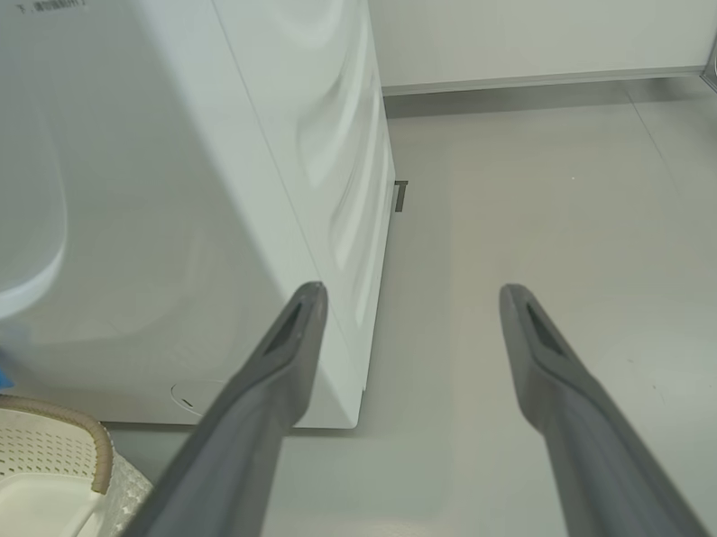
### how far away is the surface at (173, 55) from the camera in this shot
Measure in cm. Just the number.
18.2

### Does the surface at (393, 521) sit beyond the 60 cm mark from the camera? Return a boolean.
False

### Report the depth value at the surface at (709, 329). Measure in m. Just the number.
0.488

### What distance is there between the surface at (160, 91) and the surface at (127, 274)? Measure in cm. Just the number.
14.2

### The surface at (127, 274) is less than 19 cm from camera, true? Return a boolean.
False

